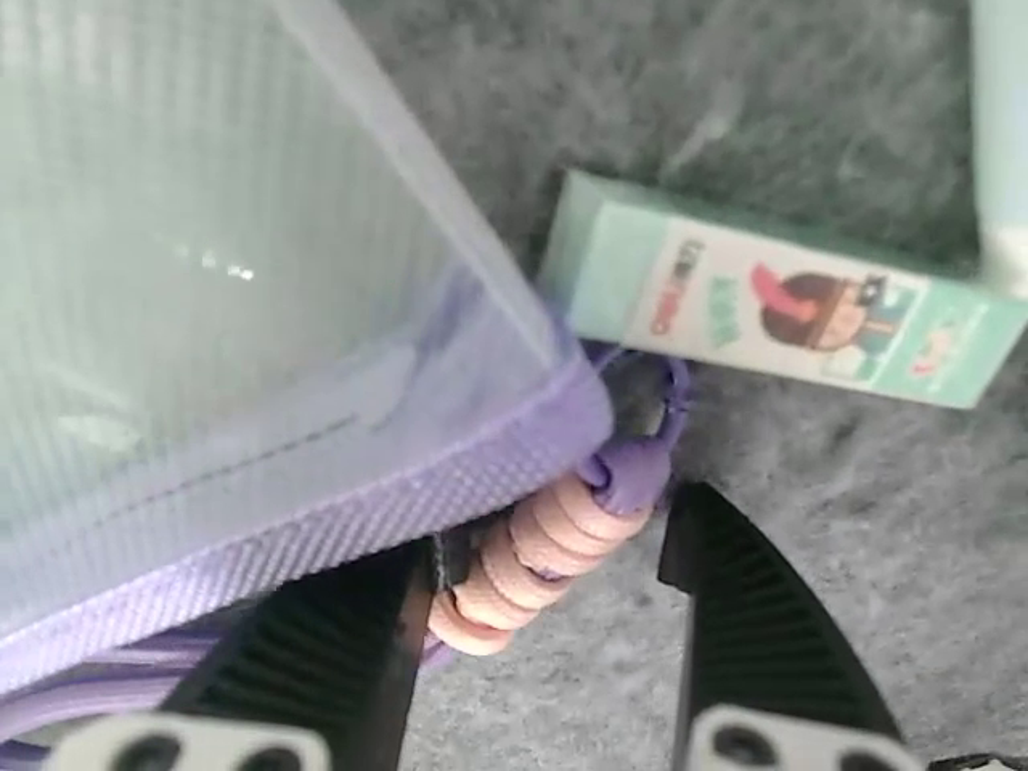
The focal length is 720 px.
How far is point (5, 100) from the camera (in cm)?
7.9
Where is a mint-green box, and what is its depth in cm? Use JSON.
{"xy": [654, 272], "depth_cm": 8.7}
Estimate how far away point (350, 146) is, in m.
0.086
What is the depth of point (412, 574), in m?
0.107
